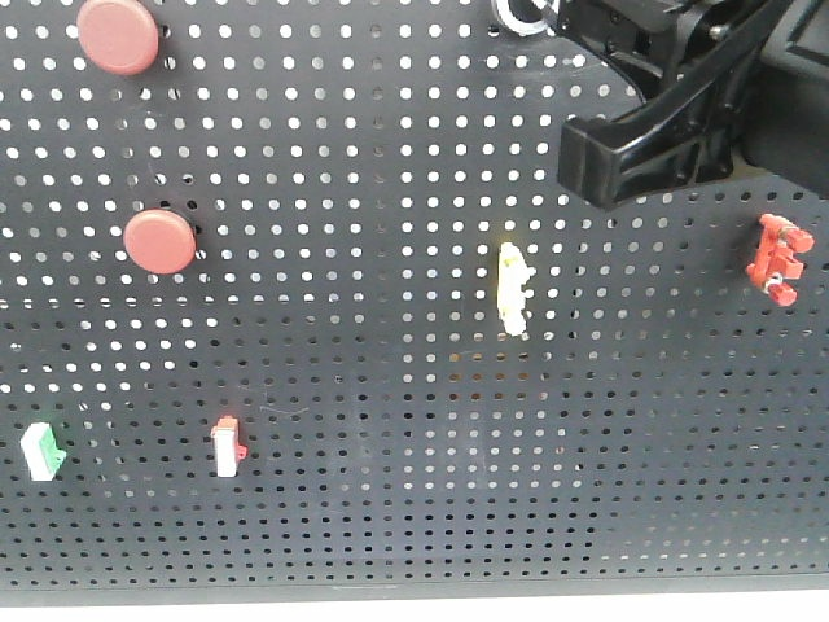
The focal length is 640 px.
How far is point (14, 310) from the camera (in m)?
0.404
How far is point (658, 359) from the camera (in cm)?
44.0
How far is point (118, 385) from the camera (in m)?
0.434
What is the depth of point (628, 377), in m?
0.445
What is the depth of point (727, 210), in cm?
39.3
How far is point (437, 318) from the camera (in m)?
0.419
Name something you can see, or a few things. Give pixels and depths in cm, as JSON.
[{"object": "large red push button", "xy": [159, 241], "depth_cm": 36.4}, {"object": "upper red push button", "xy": [119, 36], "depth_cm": 31.6}, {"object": "black perforated pegboard panel", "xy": [298, 297], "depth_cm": 40.7}]
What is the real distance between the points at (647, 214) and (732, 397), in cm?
15.8
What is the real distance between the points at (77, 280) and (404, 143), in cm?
22.0
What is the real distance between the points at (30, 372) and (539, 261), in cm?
34.5
